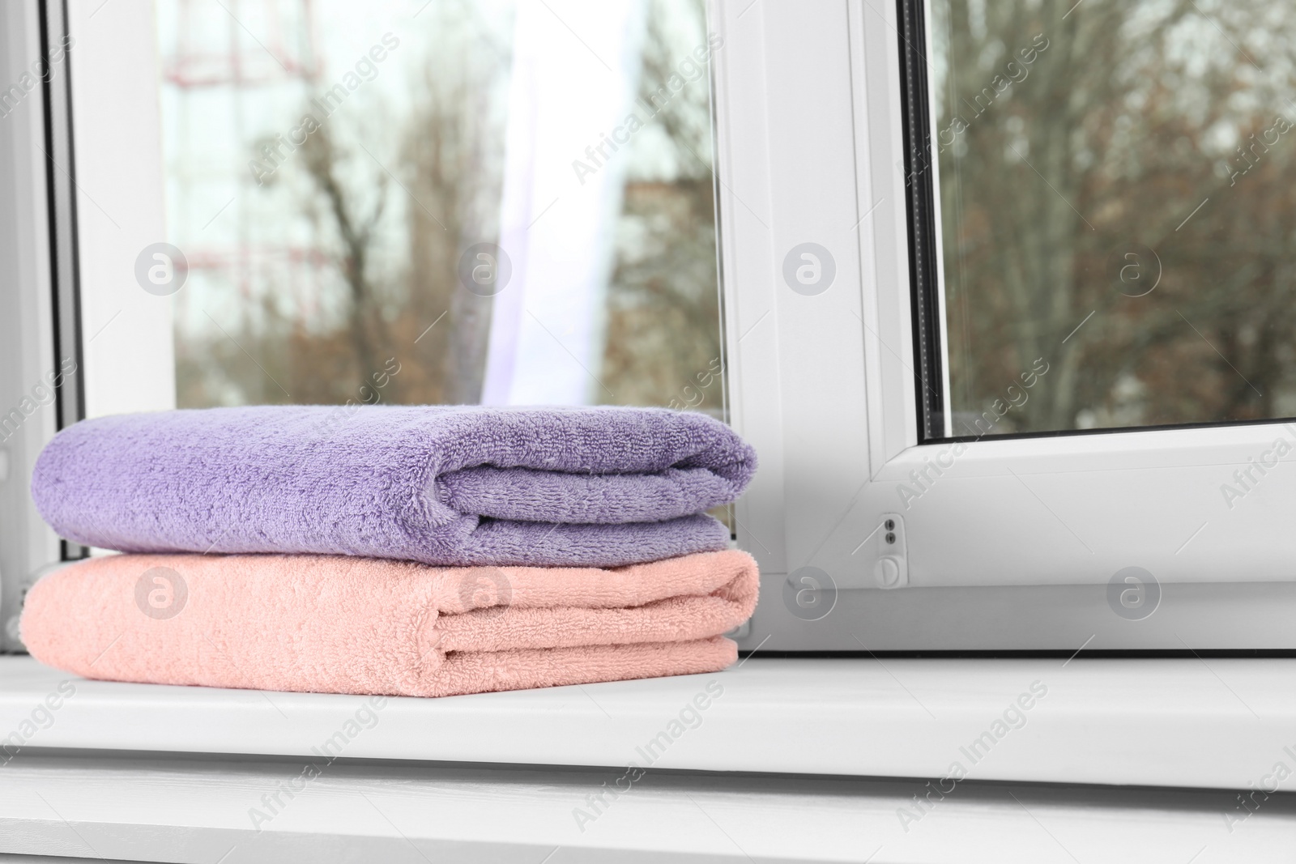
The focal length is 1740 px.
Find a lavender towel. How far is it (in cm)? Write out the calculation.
Location: (394, 483)
Endpoints: (31, 483), (742, 483)
Apparent size = 742 - 31 = 711 px
Real size ≈ 35.0 cm
Depth = focal length * real size / apparent size = 1740 * 35.0 / 711 = 85.7 cm
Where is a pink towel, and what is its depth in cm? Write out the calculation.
Location: (385, 623)
Endpoints: (23, 623), (753, 608)
Apparent size = sqrt((753 - 23)^2 + (623 - 608)^2) = 730 px
Real size ≈ 36.0 cm
Depth = focal length * real size / apparent size = 1740 * 36.0 / 730 = 85.8 cm
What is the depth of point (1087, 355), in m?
1.052
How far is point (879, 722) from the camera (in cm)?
76.0
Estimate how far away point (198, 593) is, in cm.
87.9
